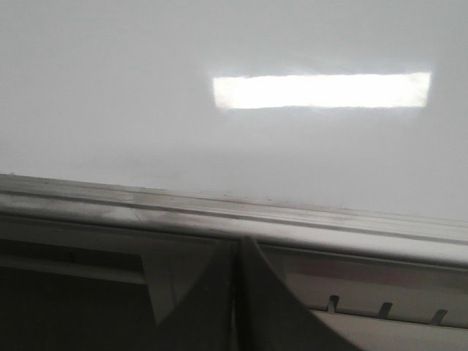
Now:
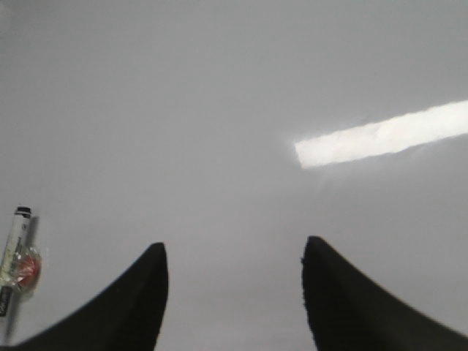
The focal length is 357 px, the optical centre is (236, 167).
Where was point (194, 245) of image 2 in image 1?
[32, 28]
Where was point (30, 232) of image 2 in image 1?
out of view
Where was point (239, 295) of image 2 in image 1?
[86, 100]
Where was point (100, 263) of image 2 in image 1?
out of view
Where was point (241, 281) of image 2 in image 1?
[93, 84]
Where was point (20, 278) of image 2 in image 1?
out of view
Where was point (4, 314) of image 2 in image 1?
out of view
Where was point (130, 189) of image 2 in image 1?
out of view
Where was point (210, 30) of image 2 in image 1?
out of view
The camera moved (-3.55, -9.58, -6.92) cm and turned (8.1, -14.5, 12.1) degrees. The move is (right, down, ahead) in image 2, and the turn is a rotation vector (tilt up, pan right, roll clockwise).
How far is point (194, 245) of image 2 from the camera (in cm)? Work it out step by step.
In image 1: (32, 28)
Lens distortion: small
Without the rotation = (32, 28) rotated by (-8.1, 14.5, -12.1) degrees = (127, 125)
Disparity in y = 125 - 245 = -120 px
Pixels from centre = 125 - 167 = -42 px
Depth = (focal length * move down - pixels from centre * move ahead) / disparity = (357 * (-9.58) - (-42) * (-6.92)) / (-120) = (-3420.06 - 290.64) / (-120) = -3710.7 / (-120) = 30.9 cm
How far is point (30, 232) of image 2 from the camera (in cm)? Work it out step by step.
In image 1: out of view, so can't triangulate
Depth: about 39.2 cm
